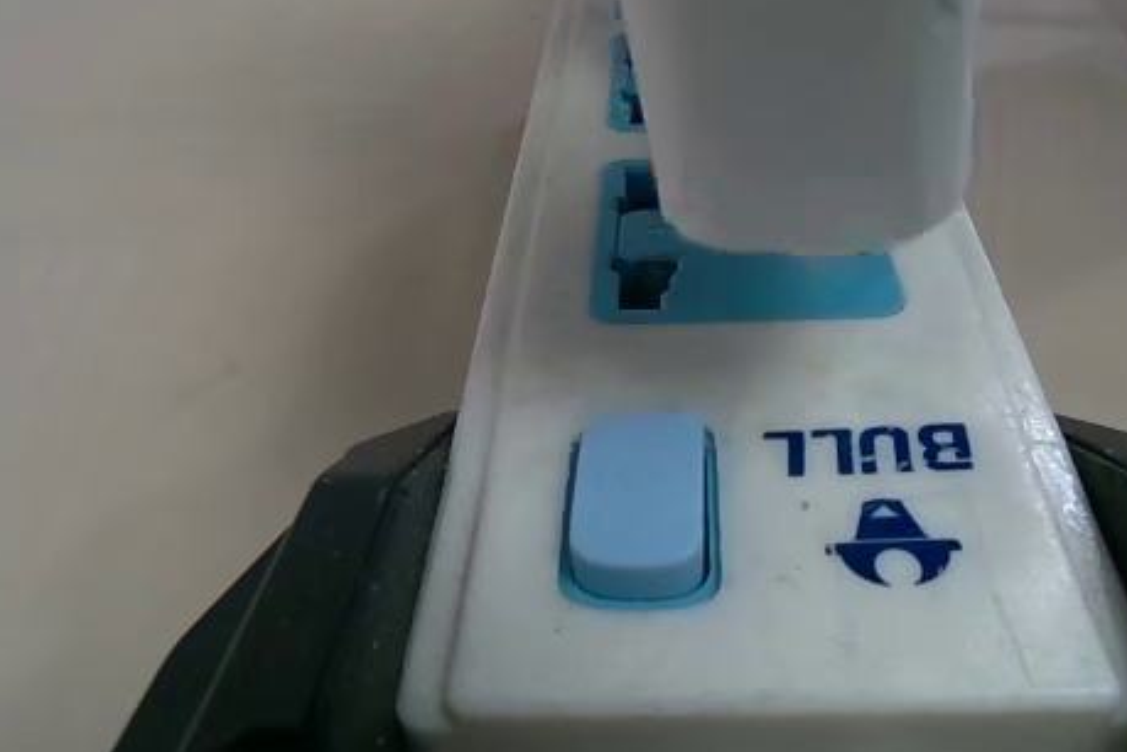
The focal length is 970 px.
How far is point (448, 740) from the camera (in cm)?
7.1
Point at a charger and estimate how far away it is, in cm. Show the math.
Pixel: (811, 6)
Edge pixels: (624, 19), (978, 19)
Size in pixels = 978 - 624 = 354 px
True size ≈ 2.2 cm
Distance from the camera = focal length * true size / size in pixels = 970 * 2.2 / 354 = 6.0 cm
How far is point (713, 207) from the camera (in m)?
0.071
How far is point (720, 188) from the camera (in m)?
0.069
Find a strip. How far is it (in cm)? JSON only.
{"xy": [769, 524], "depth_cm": 8.1}
